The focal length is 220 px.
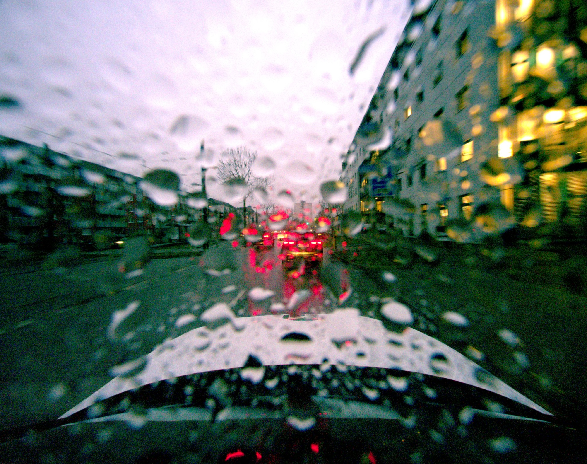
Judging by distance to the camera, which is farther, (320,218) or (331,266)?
(320,218)

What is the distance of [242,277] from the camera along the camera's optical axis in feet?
23.9

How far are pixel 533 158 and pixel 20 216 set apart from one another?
59.1 metres

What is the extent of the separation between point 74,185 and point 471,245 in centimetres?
5804

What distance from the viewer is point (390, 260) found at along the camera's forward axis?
9.34m

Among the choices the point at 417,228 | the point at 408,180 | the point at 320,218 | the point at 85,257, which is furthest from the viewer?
the point at 320,218

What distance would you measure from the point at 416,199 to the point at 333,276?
16.9 meters

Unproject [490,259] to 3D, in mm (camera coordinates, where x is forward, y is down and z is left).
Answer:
(8300, 1060, -7276)

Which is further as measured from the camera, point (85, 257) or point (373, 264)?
point (85, 257)

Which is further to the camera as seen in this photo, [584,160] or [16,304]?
[584,160]

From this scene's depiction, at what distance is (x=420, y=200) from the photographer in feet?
67.4

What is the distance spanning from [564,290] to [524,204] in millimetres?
10679

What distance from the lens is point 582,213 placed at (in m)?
12.0

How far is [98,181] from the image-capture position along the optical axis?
149 feet

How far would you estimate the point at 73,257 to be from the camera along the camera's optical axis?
48.8 ft

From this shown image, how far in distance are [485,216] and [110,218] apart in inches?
2402

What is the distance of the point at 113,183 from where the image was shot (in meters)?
49.8

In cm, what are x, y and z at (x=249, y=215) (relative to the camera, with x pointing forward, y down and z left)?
(6737, -465, 1467)

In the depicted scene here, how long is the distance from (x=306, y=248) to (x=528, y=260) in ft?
25.7

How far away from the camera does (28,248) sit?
30974 mm

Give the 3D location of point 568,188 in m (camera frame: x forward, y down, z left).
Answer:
(11.99, -2.28, -14.78)

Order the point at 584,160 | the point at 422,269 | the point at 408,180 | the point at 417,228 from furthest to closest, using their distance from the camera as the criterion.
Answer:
the point at 408,180, the point at 417,228, the point at 584,160, the point at 422,269

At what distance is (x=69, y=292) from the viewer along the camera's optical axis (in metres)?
5.77
